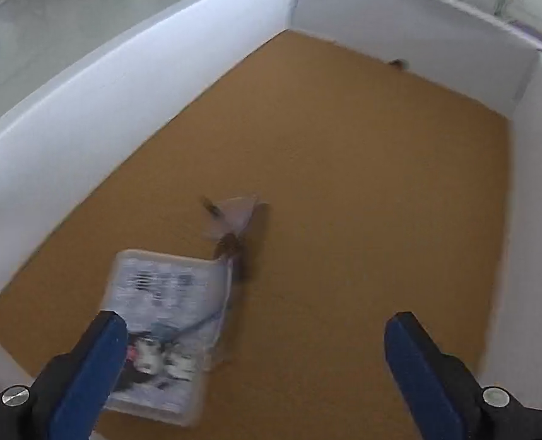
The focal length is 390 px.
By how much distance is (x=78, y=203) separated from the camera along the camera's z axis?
244 mm

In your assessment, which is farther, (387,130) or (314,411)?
(387,130)

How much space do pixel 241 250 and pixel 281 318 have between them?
0.051 metres

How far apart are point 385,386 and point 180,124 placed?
0.805 feet

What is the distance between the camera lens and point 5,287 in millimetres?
206

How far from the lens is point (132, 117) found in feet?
0.839

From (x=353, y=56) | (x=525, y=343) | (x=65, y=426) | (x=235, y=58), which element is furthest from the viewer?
(x=353, y=56)

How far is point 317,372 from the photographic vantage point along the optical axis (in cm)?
20.5

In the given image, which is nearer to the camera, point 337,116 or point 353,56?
point 337,116

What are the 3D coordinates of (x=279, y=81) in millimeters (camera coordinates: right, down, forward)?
(9, -133, 355)

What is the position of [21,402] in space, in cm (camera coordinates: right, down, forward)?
(-5.1, 3.8, 6.2)

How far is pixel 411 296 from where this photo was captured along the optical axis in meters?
0.237

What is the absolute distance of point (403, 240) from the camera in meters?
0.263

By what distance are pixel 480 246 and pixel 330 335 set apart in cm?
14.1

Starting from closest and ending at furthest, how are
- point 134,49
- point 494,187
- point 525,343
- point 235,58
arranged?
point 525,343
point 134,49
point 494,187
point 235,58

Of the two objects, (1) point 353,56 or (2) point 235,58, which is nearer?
(2) point 235,58

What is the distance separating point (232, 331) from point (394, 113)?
251 mm

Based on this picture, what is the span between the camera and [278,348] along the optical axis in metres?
0.212

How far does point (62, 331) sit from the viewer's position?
7.79 inches

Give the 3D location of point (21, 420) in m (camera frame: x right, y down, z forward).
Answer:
(-0.049, 0.040, 0.058)

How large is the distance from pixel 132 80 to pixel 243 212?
0.388 ft

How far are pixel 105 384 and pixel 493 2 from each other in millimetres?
2907

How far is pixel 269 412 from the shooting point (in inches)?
7.46
